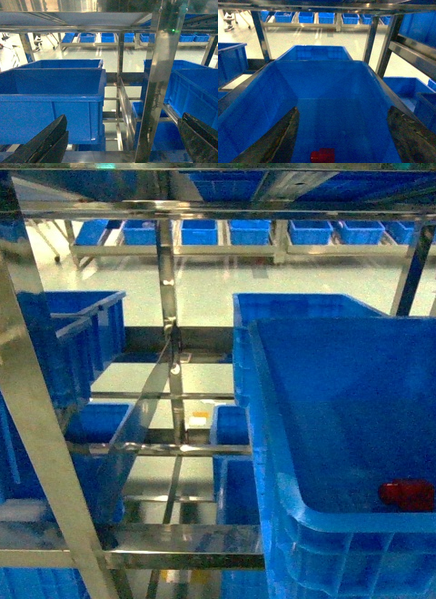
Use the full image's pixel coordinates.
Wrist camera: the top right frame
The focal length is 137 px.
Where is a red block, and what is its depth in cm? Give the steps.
Pixel: (323, 156)
Edge pixels: (310, 155), (334, 155)
Span in the image = 334 - 310 = 24 px
True span ≈ 5.4 cm
Distance from the camera = focal length × true span / span in the image = 137 × 5.4 / 24 = 30.8 cm
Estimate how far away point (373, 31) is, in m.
0.808
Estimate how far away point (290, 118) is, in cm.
8.4
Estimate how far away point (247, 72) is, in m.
0.930
